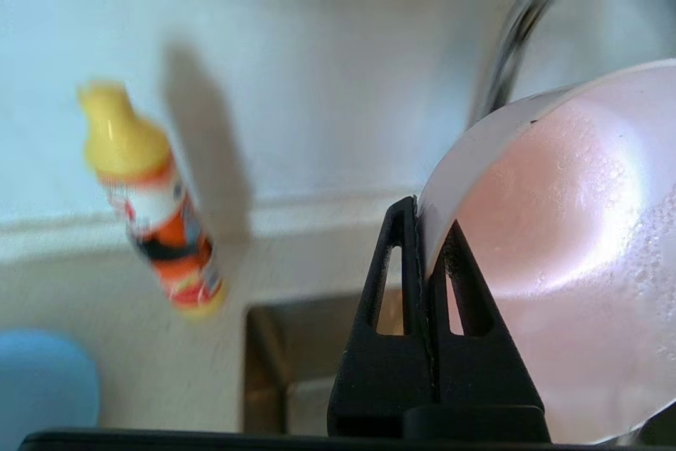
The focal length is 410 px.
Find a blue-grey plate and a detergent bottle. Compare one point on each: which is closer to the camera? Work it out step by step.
Blue-grey plate: pixel (30, 383), depth ≈ 37.6 cm
Detergent bottle: pixel (149, 206), depth ≈ 32.4 cm
Depths: 32.4 < 37.6
Closer: detergent bottle
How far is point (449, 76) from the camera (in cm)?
46.1
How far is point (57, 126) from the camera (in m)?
0.407
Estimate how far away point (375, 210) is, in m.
0.521
